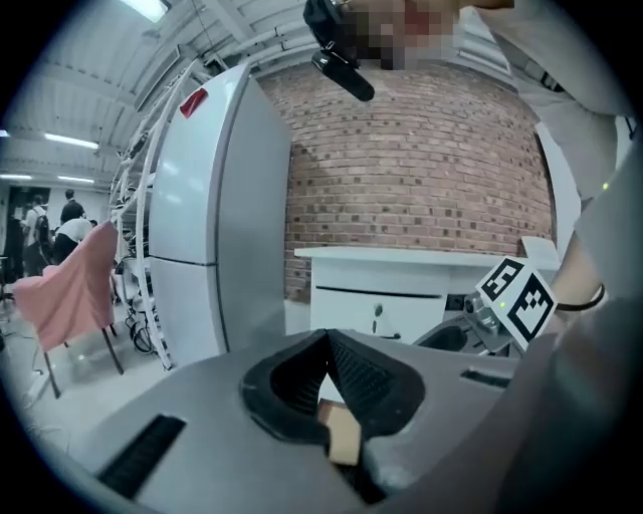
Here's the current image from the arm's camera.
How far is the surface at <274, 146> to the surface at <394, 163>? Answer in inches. It comes to 27.0 inches.
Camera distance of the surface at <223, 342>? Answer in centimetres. Approximately 44.5 centimetres.
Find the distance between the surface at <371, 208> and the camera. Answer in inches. Estimated at 32.8 inches.
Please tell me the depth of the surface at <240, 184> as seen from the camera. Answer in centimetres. That's 50.0 centimetres.
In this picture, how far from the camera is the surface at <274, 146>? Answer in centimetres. Depth: 67.5 centimetres.
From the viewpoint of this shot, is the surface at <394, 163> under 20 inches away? Nope
